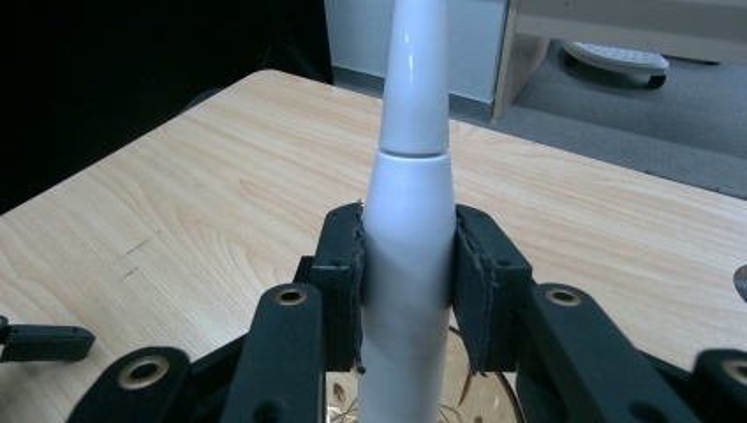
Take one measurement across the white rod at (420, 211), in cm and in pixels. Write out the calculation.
Actual span ≈ 2.0 cm
Edge pixels: (365, 210), (453, 212)
Span in the image = √((453 − 365)² + (212 − 210)²) = 88 px
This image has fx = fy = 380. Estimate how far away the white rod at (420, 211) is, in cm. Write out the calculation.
Distance = focal length × actual span ÷ span in the image = 380 × 2.0 ÷ 88 = 8.6 cm
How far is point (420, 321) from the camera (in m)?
0.09
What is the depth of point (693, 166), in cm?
119.7
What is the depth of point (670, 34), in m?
1.02
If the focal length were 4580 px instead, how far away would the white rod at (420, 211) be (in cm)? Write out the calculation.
Distance = focal length × actual span ÷ span in the image = 4580 × 2.0 ÷ 88 = 104.1 cm
